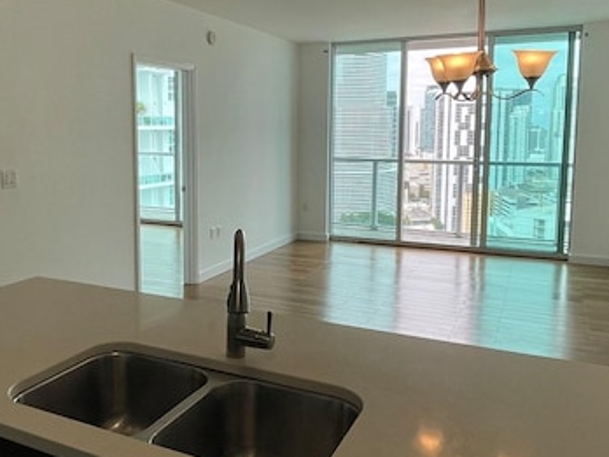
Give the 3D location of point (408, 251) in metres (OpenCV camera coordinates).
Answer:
(1.25, 0.26, 7.33)

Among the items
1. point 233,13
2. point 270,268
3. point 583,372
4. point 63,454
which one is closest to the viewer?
point 63,454

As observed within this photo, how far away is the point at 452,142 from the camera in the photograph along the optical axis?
7.29 m

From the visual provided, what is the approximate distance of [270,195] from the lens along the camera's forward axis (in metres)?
7.11

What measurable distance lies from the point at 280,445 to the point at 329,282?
4.33 metres

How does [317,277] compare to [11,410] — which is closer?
[11,410]

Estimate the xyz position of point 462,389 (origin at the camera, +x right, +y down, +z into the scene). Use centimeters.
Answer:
(35, 36, 140)

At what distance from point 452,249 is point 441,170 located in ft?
3.23

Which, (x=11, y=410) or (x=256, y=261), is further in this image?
(x=256, y=261)

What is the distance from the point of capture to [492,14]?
19.0 feet

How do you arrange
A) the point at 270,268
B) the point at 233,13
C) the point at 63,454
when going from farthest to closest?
the point at 270,268 → the point at 233,13 → the point at 63,454

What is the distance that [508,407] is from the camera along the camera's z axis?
4.35 feet

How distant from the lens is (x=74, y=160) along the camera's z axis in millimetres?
3744

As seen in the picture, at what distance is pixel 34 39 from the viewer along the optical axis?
3328mm

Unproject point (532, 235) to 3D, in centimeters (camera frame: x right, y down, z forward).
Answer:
(264, 6, 717)

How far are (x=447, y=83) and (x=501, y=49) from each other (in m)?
4.31

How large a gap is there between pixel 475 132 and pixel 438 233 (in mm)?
1344

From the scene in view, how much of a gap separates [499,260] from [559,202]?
94 cm

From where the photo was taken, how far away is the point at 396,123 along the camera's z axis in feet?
24.6

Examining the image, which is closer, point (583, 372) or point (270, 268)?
point (583, 372)

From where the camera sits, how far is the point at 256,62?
21.0ft

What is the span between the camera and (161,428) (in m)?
1.23

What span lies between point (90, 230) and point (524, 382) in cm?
324
